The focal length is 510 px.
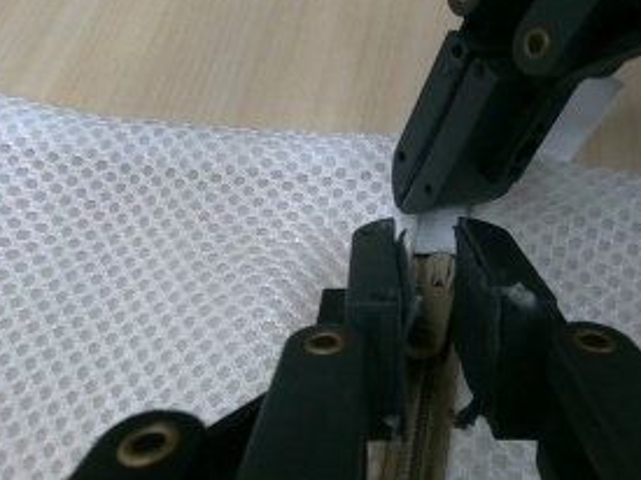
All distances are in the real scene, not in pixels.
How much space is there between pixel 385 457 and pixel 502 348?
0.046 meters

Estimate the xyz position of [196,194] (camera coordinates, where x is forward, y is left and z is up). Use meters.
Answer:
(0.130, 0.030, 0.011)

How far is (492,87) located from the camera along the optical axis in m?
0.085

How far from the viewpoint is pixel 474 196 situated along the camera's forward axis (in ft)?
0.352

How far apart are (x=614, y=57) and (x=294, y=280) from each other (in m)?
0.077

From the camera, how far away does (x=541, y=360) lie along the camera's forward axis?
0.066m

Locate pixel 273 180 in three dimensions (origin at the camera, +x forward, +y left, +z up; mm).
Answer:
(128, 11, 15)

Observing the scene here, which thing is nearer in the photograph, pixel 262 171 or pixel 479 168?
pixel 479 168

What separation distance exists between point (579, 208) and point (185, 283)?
0.304 ft

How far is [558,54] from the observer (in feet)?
0.243

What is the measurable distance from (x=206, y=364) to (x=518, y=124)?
8.0 centimetres

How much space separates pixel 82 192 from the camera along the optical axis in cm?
13.3

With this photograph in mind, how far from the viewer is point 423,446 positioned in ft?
0.328

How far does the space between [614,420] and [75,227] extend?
0.398 ft

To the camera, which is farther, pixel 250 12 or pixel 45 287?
pixel 250 12

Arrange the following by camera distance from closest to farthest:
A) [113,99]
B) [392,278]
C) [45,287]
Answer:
[392,278] → [45,287] → [113,99]

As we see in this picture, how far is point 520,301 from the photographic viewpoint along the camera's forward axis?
6.5 cm

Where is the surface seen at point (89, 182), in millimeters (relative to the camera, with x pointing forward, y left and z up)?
(133, 57, 14)

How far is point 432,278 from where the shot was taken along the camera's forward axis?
3.89 inches

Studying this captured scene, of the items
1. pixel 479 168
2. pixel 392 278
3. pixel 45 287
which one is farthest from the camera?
pixel 45 287

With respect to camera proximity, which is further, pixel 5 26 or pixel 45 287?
pixel 5 26

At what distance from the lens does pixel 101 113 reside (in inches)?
6.03

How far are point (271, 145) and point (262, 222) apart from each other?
0.021 m
